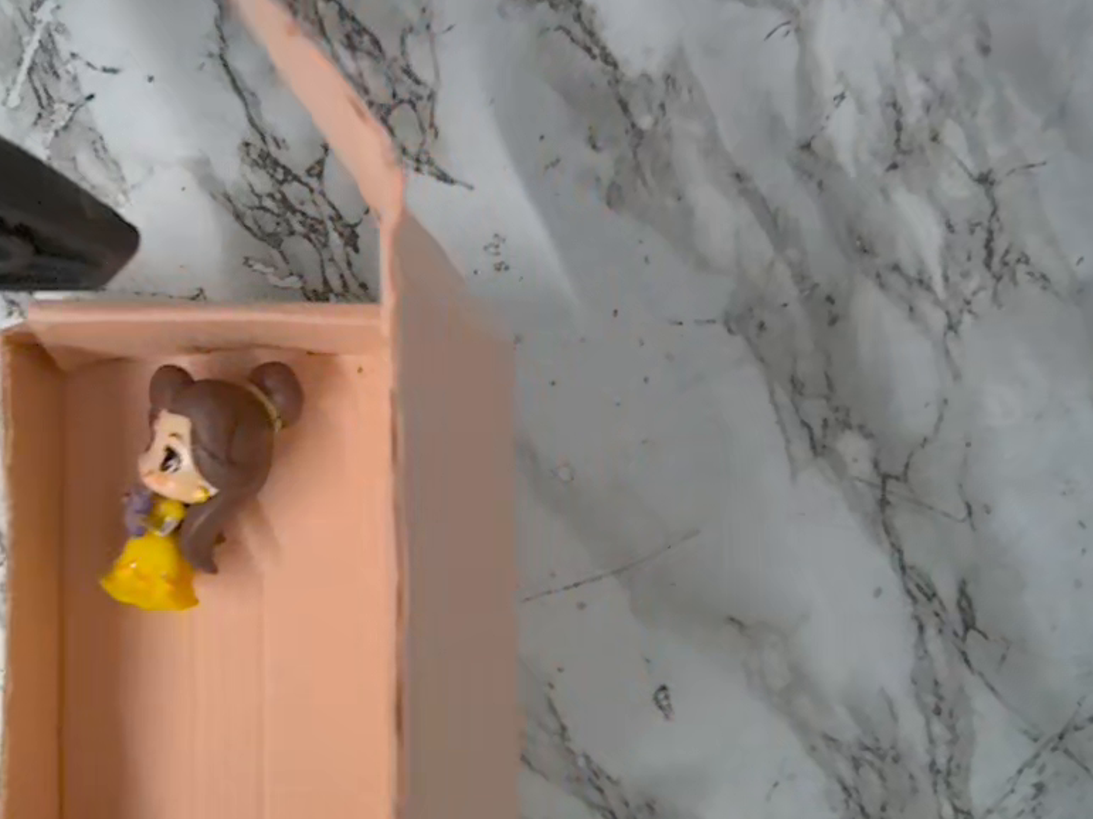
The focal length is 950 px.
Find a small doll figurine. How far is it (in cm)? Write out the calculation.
Location: (216, 424)
Edge pixels: (172, 610), (229, 380)
Span in pixels = √((229 - 172)² + (610 - 380)²) = 237 px
Actual span ≈ 5.0 cm
Depth = focal length × actual span / span in pixels = 950 × 5.0 / 237 = 20.0 cm
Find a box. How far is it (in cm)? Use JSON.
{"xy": [282, 736], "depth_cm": 24.0}
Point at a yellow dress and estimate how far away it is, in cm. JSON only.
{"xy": [150, 577], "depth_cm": 21.4}
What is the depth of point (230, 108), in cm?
25.4
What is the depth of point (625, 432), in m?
0.262
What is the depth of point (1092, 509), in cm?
27.7
